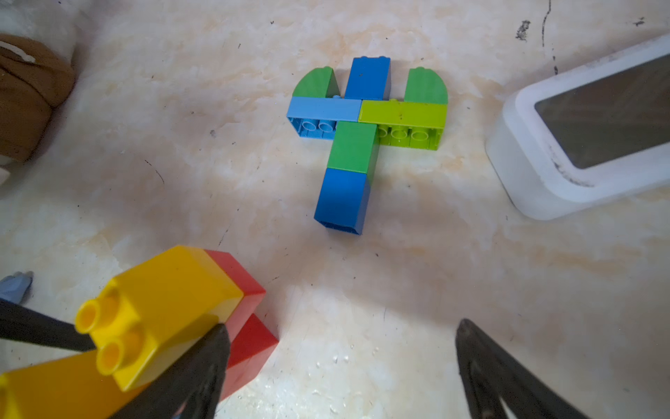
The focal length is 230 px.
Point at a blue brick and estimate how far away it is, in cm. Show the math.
Position in the image: (368, 86)
Opposite edges: (349, 78), (390, 78)
Apparent span = 390 - 349 = 41 px
Physical span ≈ 3.4 cm
Depth = focal length * physical span / apparent span = 230 * 3.4 / 41 = 19.1 cm
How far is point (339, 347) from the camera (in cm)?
17.3
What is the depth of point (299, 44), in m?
0.266
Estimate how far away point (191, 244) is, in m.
0.226
